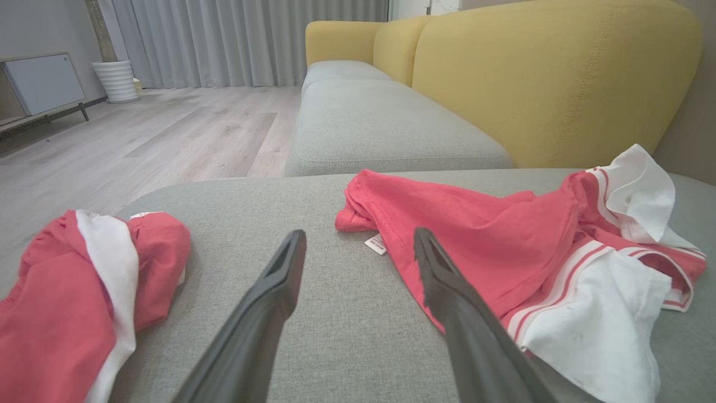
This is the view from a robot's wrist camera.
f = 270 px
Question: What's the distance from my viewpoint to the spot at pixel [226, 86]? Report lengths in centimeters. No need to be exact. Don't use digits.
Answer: three hundred forty-one centimetres

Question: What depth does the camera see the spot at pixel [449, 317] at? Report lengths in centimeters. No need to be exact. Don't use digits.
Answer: eight centimetres

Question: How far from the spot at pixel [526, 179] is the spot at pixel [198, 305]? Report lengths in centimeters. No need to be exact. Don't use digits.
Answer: forty-eight centimetres

